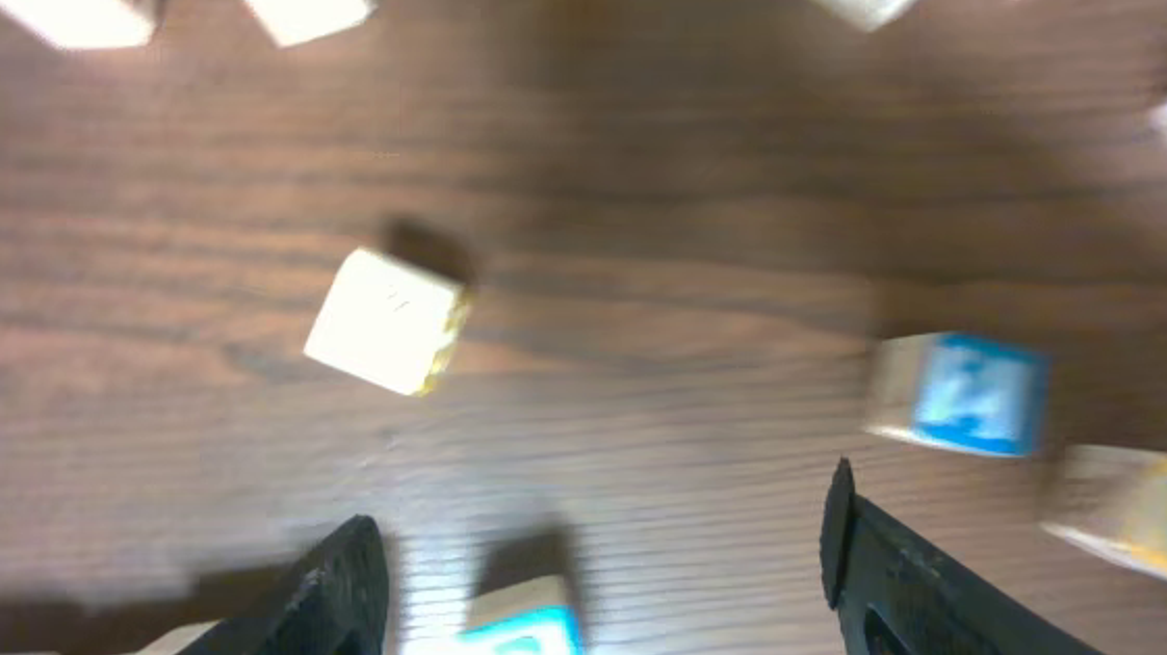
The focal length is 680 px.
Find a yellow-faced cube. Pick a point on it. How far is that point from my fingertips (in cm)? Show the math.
Where the fingertips would meet: pixel (591, 570), depth ≈ 9.5 cm
Yellow-faced cube: pixel (387, 325), depth ≈ 17.6 cm
Forward = object depth − fingertip depth = 17.6 − 9.5 = 8.1 cm
Right of the fingertips ≈ -5.3 cm
Down from the fingertips ≈ -3.4 cm
Distance = √(forward² + right² + down²) = √(8.1² + (-5.3)² + (-3.4)²) = 10.3 cm
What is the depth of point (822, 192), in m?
0.22
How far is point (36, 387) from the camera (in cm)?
19.7
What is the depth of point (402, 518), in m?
0.20
